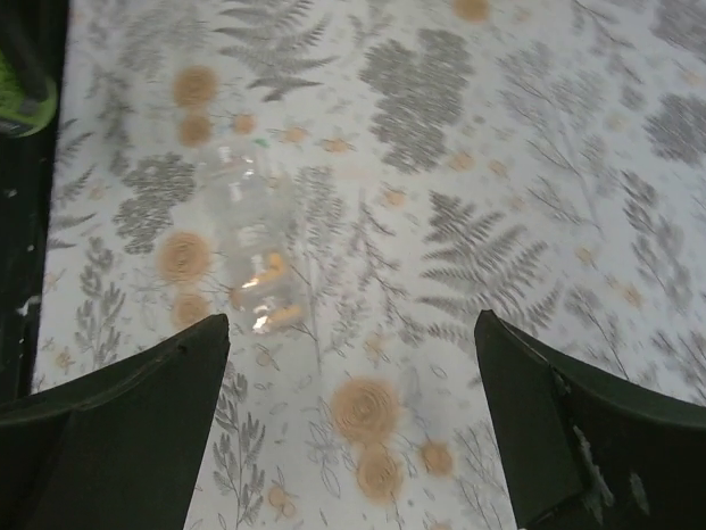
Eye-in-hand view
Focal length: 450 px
Range to the spot at <338, 486> in millimetres?
286 mm
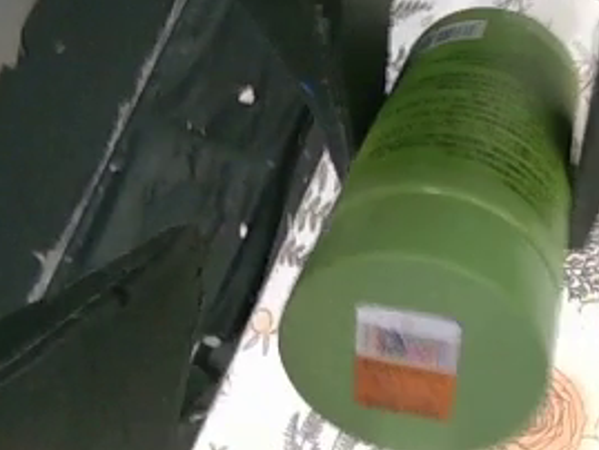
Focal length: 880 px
Range to the spot at <350, 268> in millimetres?
148 mm
